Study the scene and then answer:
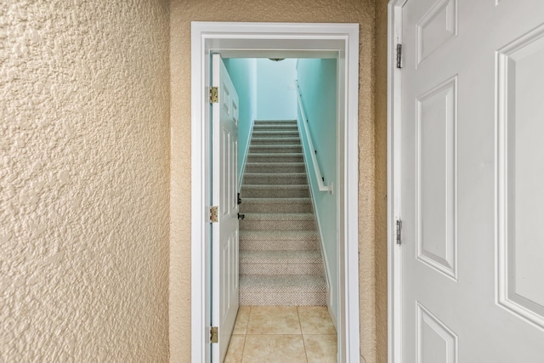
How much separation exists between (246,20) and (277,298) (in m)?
2.17

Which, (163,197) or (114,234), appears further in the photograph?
(163,197)

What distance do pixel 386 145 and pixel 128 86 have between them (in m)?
1.03

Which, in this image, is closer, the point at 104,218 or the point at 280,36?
the point at 104,218

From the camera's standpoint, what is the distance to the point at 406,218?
1053mm

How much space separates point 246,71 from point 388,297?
3.90 m

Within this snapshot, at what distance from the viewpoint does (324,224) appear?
2629mm

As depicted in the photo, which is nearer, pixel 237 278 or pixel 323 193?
pixel 237 278

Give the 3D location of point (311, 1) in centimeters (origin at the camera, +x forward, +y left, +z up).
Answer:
(134, -19, 88)

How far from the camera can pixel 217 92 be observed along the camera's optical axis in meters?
1.53

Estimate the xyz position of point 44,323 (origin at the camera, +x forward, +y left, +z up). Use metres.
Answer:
(0.61, 0.50, -0.31)

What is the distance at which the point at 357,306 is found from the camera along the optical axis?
1.34 m

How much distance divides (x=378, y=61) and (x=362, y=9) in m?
0.29

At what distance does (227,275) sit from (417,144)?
4.61 ft

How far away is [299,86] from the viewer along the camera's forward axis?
4.48 metres

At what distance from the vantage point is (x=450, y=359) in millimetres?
811

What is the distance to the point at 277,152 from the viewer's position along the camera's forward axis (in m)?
4.52

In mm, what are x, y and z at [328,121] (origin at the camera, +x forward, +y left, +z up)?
(2494, -512, 546)

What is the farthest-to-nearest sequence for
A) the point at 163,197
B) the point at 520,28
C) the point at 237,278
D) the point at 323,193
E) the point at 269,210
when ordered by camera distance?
the point at 269,210
the point at 323,193
the point at 237,278
the point at 163,197
the point at 520,28

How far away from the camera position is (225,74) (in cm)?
174

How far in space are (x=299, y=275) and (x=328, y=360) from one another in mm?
940

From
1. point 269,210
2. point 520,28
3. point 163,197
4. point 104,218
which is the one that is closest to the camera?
point 520,28

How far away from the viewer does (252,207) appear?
3.40 metres
